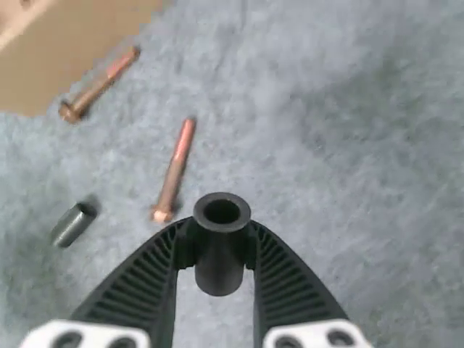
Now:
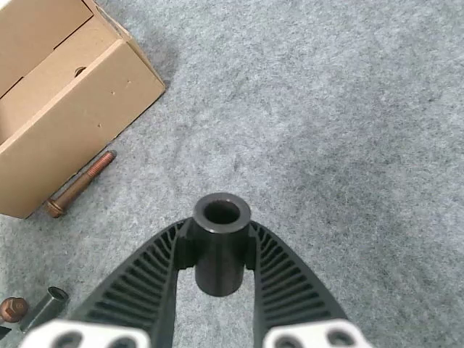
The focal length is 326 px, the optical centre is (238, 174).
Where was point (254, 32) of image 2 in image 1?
out of view
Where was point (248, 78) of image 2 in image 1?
out of view
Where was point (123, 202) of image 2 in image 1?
[152, 118]
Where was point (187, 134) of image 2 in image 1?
[233, 42]
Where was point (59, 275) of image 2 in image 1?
[84, 189]
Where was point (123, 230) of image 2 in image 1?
[153, 151]
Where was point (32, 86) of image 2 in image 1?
out of view
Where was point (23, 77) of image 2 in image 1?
out of view
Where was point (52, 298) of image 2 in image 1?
[81, 216]
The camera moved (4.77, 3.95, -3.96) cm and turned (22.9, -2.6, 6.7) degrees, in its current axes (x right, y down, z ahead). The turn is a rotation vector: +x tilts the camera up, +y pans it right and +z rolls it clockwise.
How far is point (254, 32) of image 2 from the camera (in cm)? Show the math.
In image 1: out of view, so can't triangulate
Estimated depth ~ 30.9 cm
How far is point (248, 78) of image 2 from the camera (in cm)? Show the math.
In image 1: out of view, so can't triangulate
Estimated depth ~ 29.0 cm
